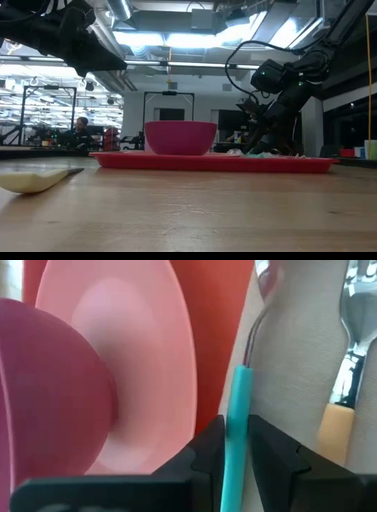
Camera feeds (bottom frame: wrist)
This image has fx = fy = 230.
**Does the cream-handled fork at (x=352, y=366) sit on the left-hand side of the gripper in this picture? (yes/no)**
no

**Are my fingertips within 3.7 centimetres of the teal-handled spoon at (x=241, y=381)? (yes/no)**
yes

